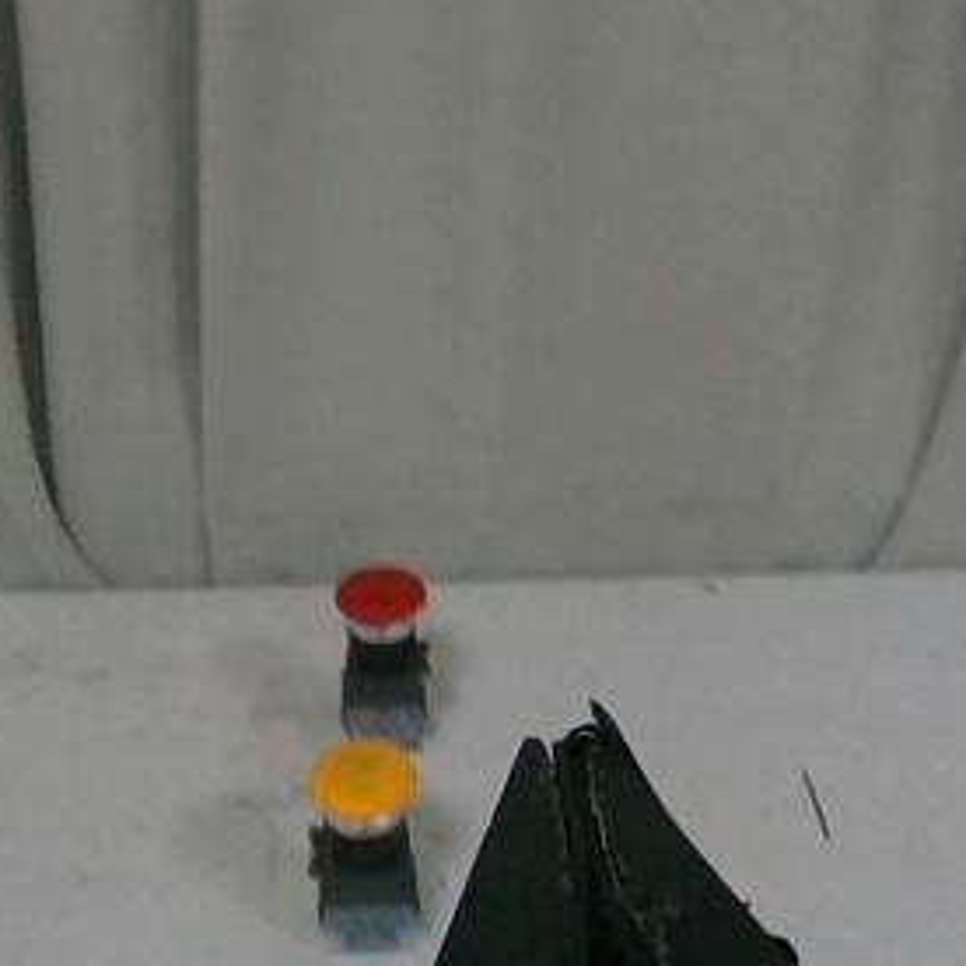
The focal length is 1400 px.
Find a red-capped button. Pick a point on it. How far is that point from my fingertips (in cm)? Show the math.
Where the fingertips would meet: pixel (508, 764), depth ≈ 10.0 cm
Red-capped button: pixel (383, 593), depth ≈ 57.2 cm
Forward = object depth − fingertip depth = 57.2 − 10.0 = 47.2 cm
Right of the fingertips ≈ -1.4 cm
Down from the fingertips ≈ 3.6 cm
Straight-line distance = √(forward² + right² + down²) = √(47.2² + (-1.4)² + 3.6²) = 47.4 cm
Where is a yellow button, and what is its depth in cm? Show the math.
Location: (362, 782)
Edge pixels: (313, 787), (414, 787)
Size in the image = 414 − 313 = 101 px
Actual size ≈ 3.5 cm
Distance from the camera = focal length × actual size ÷ size in the image = 1400 × 3.5 ÷ 101 = 48.5 cm
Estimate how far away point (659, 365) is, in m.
0.620
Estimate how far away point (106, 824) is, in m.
0.565
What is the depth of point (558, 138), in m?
0.561
